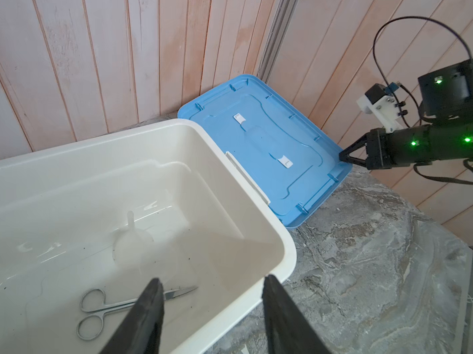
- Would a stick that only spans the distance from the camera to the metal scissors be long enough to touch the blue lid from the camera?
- No.
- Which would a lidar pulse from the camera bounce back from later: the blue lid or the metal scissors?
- The blue lid.
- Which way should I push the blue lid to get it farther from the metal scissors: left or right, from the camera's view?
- Right.
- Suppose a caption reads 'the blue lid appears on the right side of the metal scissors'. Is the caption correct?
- Yes.
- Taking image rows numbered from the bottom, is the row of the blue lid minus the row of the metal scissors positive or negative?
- Positive.
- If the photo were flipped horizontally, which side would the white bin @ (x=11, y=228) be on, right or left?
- Right.
